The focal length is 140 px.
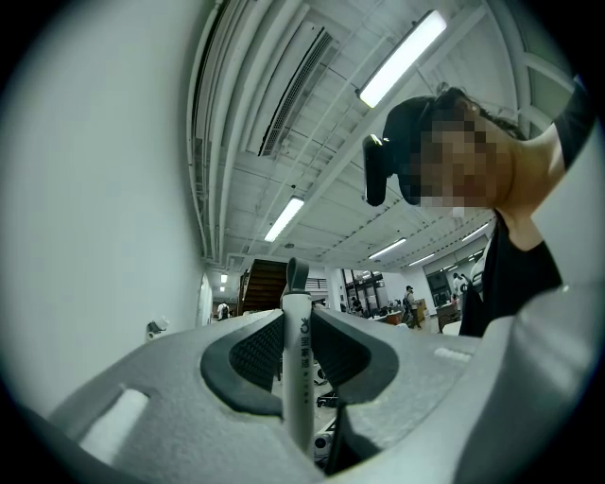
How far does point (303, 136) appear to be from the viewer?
141.3 cm

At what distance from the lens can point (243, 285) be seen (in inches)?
180.85

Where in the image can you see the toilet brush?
(300, 398)

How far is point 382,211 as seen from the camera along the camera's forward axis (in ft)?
8.89

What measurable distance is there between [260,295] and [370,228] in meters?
4.03

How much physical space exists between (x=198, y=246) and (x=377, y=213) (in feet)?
12.72

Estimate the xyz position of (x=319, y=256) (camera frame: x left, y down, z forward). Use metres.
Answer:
(-0.617, 0.519, 4.327)

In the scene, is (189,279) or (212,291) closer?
(189,279)

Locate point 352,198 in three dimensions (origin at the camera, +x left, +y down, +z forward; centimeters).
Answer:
(-93.3, -71.6, 237.2)

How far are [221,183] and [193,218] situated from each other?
0.87 m

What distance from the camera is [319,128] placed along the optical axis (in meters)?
1.34

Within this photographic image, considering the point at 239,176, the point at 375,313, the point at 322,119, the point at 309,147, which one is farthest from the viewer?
the point at 375,313

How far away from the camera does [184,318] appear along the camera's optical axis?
6.493 ft

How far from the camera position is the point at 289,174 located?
1709 millimetres

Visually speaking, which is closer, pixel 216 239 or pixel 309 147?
pixel 309 147

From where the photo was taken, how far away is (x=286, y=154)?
1598 mm

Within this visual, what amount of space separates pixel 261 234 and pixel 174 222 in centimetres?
185.5

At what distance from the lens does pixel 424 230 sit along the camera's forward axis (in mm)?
3401
